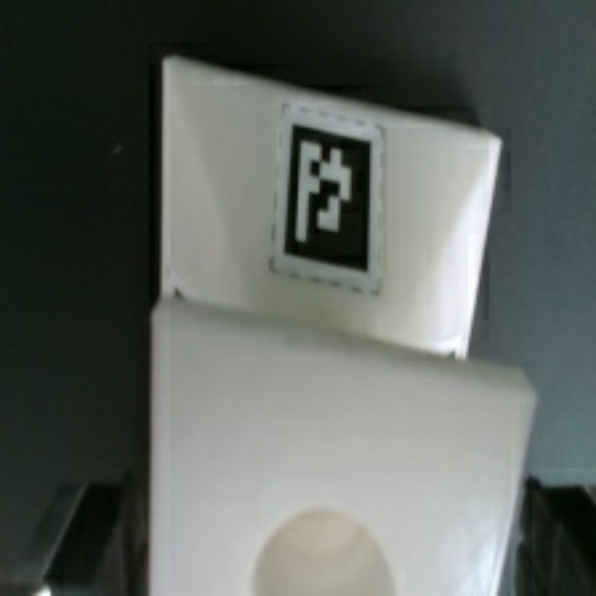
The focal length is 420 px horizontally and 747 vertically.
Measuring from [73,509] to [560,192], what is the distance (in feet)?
0.421

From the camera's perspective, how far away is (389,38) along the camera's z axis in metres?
0.113

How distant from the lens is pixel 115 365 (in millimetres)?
132

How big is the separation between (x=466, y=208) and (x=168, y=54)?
3.38 inches

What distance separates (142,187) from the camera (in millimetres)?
121

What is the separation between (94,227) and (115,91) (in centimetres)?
2.3

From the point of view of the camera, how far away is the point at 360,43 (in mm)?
113

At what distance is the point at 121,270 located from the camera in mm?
126

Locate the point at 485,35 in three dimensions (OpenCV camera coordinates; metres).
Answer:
(0.049, -0.038, 0.112)

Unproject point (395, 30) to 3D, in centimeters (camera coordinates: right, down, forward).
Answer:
(2.5, -3.9, 11.2)

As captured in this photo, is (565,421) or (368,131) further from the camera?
(565,421)

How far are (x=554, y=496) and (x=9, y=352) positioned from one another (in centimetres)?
14.7

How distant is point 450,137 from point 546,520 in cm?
6.2

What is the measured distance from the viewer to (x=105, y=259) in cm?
12.5

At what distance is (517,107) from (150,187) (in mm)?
104

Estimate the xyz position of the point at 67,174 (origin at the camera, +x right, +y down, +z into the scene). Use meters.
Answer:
(-0.067, -0.019, 0.120)

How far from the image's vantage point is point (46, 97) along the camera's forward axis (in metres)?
0.117

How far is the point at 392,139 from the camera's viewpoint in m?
0.115

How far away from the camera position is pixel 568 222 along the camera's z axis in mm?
122
